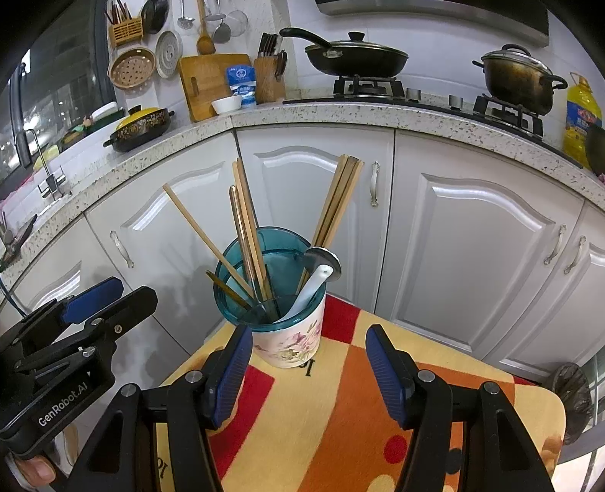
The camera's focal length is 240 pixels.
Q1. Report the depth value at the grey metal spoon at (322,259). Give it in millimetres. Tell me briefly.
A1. It's about 212 millimeters away.

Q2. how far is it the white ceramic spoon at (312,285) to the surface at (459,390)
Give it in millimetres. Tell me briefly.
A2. Looks like 170 millimeters.

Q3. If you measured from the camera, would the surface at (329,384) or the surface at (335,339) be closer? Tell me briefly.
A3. That would be the surface at (329,384).

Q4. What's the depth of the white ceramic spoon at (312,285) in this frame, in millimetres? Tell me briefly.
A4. About 224 millimeters from the camera.

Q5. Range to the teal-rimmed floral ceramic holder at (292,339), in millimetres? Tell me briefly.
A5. Its depth is about 220 millimeters.

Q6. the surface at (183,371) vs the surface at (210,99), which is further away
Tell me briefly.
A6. The surface at (210,99) is the more distant one.

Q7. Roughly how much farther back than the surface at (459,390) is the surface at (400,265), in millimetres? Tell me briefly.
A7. It's 522 millimeters farther away.

